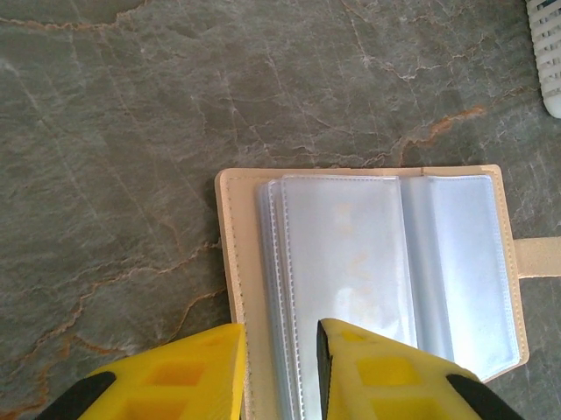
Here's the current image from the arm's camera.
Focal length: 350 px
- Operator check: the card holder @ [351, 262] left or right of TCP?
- For the card holder @ [351, 262], it's right.
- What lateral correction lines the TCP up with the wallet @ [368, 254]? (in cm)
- Around 3.2 centimeters to the right.
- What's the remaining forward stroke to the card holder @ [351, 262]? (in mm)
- I'd say 34 millimeters.
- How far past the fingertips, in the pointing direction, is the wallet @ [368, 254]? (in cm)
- Around 3.9 centimeters forward.
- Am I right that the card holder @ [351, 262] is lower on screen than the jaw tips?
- No.
